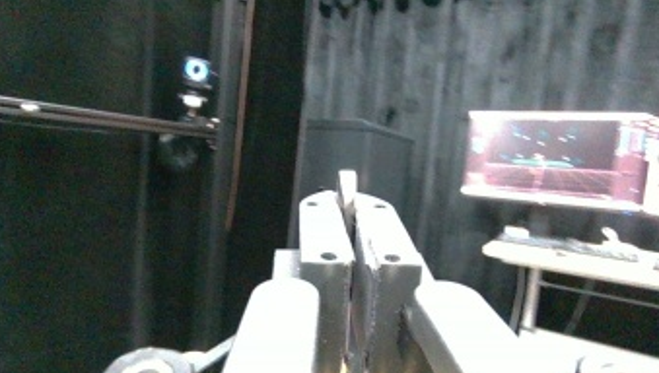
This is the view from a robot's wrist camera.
Which is closer: the spot at x=26, y=55, the spot at x=650, y=39? Answer in JSON. Answer: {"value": "spot at x=26, y=55"}
Which one is more distant from the lens: the spot at x=623, y=249 or the spot at x=96, y=32? Answer in JSON. Answer: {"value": "spot at x=623, y=249"}
What depth does the camera see the spot at x=166, y=133 at (metres)? Answer in JSON. Answer: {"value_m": 1.36}
